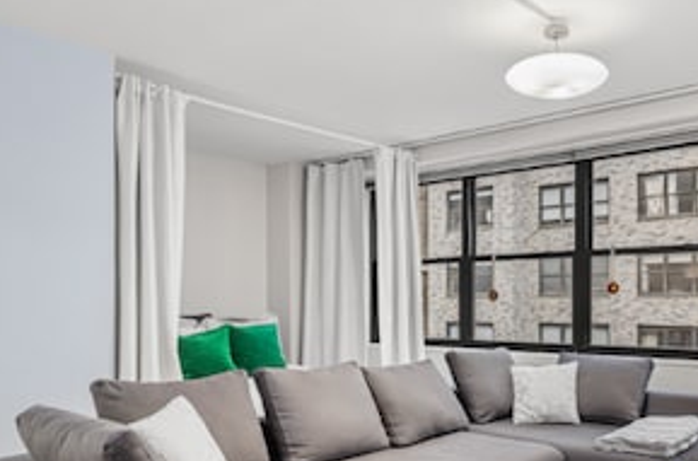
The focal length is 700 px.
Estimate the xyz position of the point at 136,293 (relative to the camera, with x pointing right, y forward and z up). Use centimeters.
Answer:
(-115, 409, -37)

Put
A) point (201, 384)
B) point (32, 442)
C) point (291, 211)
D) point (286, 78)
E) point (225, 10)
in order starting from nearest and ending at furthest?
point (32, 442) → point (201, 384) → point (225, 10) → point (286, 78) → point (291, 211)

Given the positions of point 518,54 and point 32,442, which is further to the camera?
point 518,54

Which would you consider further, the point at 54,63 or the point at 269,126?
the point at 269,126

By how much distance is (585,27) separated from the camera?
334 centimetres

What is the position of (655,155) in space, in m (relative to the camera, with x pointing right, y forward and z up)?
(2.09, 4.54, 0.51)

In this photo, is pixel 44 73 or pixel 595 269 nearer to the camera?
pixel 44 73

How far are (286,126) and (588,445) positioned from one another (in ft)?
10.7

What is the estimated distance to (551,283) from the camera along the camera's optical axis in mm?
5092

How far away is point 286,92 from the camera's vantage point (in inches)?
184

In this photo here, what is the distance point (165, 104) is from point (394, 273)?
2223 millimetres

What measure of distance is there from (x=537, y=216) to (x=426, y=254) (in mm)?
1164

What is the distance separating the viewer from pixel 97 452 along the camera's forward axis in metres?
1.75

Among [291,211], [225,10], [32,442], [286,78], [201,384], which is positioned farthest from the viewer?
[291,211]

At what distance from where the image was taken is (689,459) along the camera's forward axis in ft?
9.80

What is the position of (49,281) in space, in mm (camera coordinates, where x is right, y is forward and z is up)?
(-1442, 3711, -272)

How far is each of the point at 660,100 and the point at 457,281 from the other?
86.9 inches

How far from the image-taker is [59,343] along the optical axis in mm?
3705

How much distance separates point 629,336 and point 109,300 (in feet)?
10.7

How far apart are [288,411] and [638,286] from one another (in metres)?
2.75

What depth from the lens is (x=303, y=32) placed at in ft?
12.0

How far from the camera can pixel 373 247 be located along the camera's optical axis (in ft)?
20.5

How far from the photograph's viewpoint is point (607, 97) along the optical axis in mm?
4379
